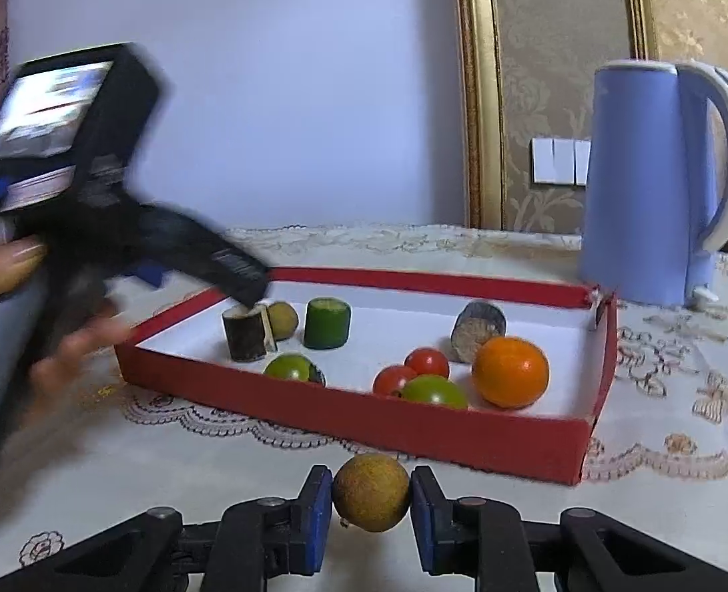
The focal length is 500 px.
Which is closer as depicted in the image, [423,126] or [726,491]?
[726,491]

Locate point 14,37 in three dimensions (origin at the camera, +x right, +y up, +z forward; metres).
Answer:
(-1.019, 0.807, 1.057)

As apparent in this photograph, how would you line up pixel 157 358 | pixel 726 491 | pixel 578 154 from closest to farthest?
pixel 726 491 < pixel 157 358 < pixel 578 154

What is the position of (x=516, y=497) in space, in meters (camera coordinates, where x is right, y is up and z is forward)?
(0.067, -0.086, 0.198)

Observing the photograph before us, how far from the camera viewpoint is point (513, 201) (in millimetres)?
961

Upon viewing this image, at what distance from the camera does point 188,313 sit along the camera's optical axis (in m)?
0.397

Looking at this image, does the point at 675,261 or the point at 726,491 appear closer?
the point at 726,491

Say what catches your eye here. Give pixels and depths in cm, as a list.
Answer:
- red box [376, 415]: 23.2 cm
- brown round longan [371, 492]: 12.4 cm
- blue kettle [663, 181]: 38.3 cm

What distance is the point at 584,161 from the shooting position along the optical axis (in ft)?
2.962

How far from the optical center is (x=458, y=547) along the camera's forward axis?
87 millimetres

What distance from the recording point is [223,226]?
115.5cm

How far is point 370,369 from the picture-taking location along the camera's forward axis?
12.80 inches

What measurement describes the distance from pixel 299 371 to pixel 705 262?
0.381 metres

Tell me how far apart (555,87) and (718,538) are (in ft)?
3.019

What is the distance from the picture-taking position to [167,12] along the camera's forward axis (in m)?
1.016

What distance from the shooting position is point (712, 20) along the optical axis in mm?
794

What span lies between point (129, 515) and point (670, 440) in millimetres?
277

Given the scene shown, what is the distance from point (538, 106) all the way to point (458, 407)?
0.847 m
